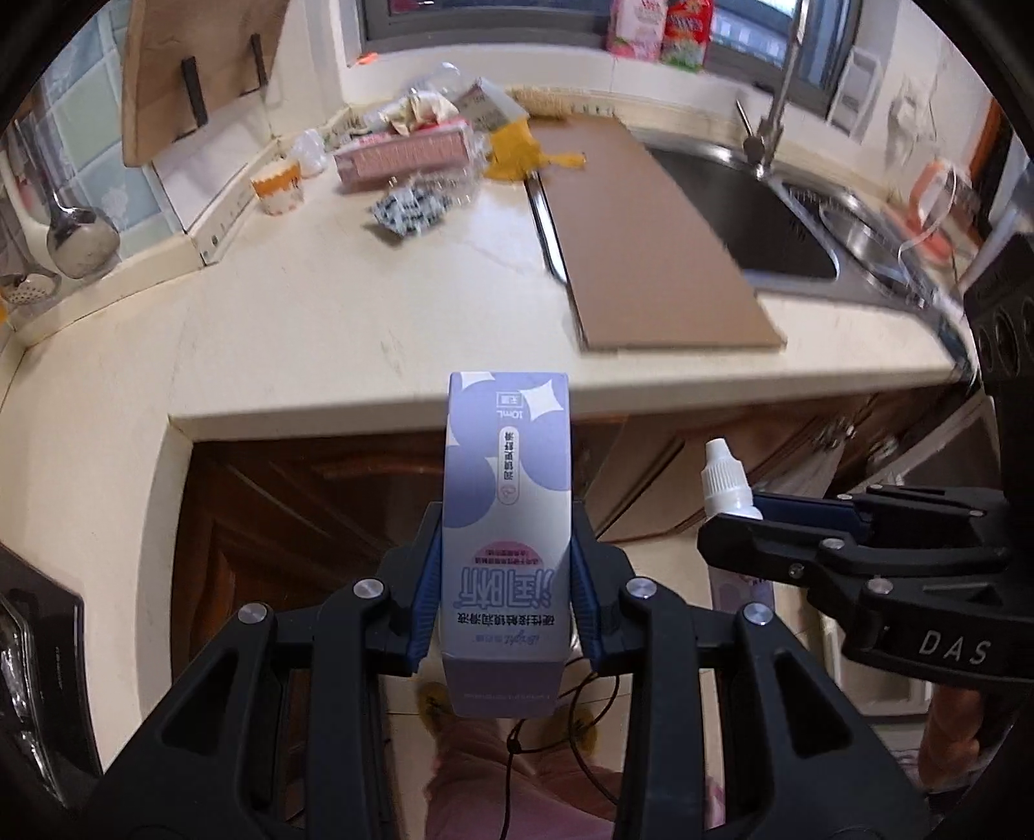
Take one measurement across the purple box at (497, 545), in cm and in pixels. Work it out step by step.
Real size ≈ 3.4 cm
Edges: (441, 545), (569, 545)
Size in the image = 569 − 441 = 128 px
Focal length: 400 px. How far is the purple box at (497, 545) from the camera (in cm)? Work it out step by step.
Depth = focal length × real size ÷ size in the image = 400 × 3.4 ÷ 128 = 10.6 cm
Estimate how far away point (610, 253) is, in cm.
30.1
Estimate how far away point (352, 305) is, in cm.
27.5
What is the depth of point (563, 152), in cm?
41.3
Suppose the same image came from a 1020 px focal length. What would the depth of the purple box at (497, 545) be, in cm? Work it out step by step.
Depth = focal length × real size ÷ size in the image = 1020 × 3.4 ÷ 128 = 27.1 cm
